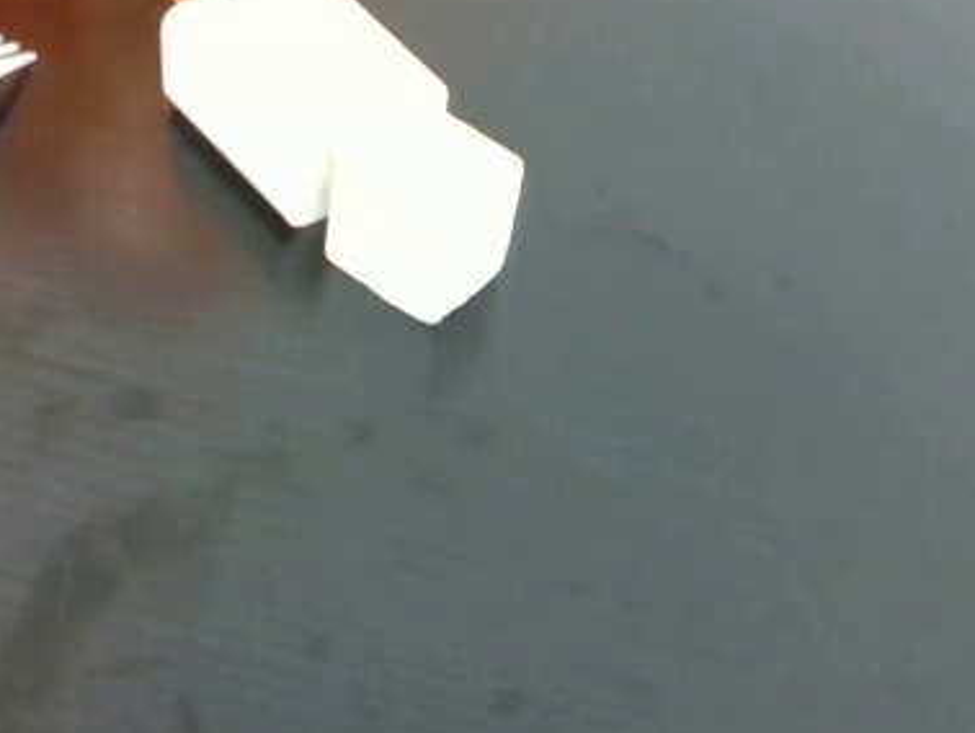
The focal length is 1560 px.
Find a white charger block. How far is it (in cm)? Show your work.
Pixel: (287, 73)
Edges: (217, 149), (363, 6)
Size in pixels = sqrt((363 - 217)^2 + (149 - 6)^2) = 204 px
Physical size: about 4.8 cm
Depth = focal length * physical size / size in pixels = 1560 * 4.8 / 204 = 36.7 cm
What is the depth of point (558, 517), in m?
0.327
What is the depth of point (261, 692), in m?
0.290
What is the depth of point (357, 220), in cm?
34.4
